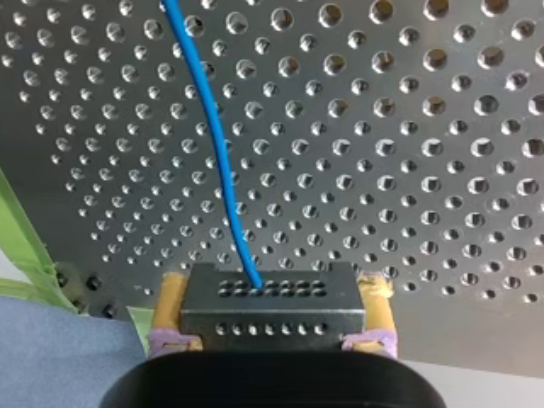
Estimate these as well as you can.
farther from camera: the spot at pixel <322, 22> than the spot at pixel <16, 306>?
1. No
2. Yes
1
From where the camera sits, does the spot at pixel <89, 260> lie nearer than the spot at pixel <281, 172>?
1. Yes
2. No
2
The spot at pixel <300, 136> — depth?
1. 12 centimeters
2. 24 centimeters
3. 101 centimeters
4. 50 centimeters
2
